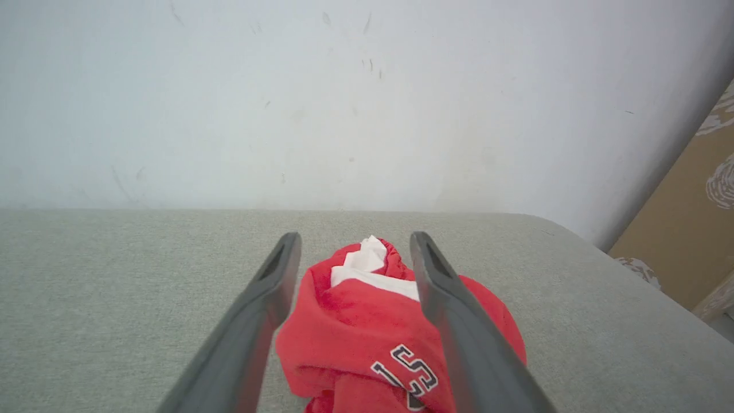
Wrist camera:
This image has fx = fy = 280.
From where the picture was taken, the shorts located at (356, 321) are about 161 mm away.
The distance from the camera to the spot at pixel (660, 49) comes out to 605 mm.
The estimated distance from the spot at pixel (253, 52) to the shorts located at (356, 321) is 419 mm.
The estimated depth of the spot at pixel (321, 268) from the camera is 233 mm.
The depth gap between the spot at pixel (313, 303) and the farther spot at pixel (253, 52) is 244 mm.
